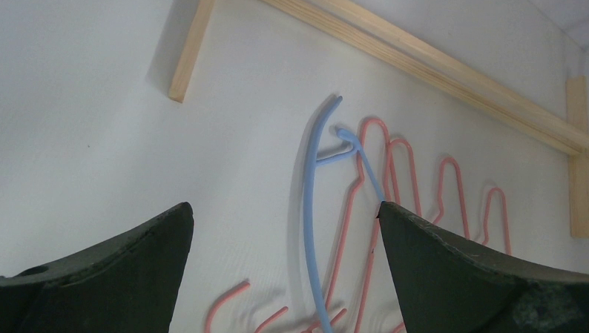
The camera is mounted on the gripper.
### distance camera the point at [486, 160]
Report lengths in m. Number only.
0.431

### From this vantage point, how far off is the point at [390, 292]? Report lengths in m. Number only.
0.330

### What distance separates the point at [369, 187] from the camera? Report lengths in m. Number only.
0.342

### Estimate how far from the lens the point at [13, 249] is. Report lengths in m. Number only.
0.209

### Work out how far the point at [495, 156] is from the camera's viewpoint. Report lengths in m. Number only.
0.441

